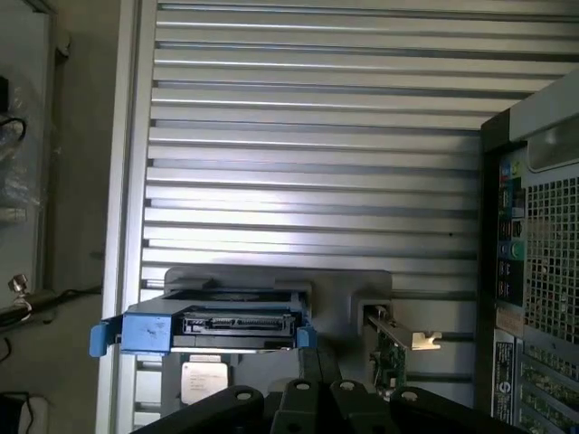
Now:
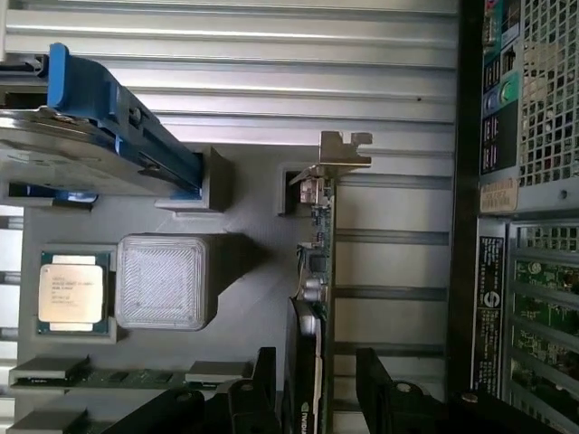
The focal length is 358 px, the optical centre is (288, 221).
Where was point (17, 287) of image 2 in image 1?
[159, 373]
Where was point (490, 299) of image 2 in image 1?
[504, 387]
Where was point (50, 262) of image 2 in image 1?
[188, 360]
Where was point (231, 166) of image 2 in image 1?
[315, 286]
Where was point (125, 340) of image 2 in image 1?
hidden
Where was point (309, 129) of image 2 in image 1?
[371, 257]
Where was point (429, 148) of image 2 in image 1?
[459, 271]
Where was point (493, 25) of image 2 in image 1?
[506, 196]
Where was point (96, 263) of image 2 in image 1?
[221, 361]
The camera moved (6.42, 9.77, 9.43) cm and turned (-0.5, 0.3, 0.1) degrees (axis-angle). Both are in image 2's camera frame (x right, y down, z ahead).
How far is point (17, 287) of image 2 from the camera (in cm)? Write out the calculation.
Same point in image 1: (159, 373)
Lens distortion: small
Without the rotation = (159, 373) rotated by (0.5, -0.3, -0.1) degrees = (158, 370)
Shift in x = 158 - 17 = 141 px
Pixels from centre = 158 - 288 = -130 px
Depth = (focal length * move right - pixels from centre * move ahead) / shift = (358 * 6.42 - (-130) * 9.43) / 141 = (2298.36 - (-1225.9)) / 141 = 3524.26 / 141 = 25.0 cm
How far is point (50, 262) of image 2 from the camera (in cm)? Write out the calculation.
Same point in image 1: (188, 360)
Lens distortion: small
Without the rotation = (188, 360) rotated by (0.5, -0.3, -0.1) degrees = (187, 357)
Shift in x = 187 - 50 = 137 px
Pixels from centre = 187 - 288 = -101 px
Depth = (focal length * move right - pixels from centre * move ahead) / shift = (358 * 6.42 - (-101) * 9.43) / 137 = (2298.36 - (-952.43)) / 137 = 3250.79 / 137 = 23.7 cm
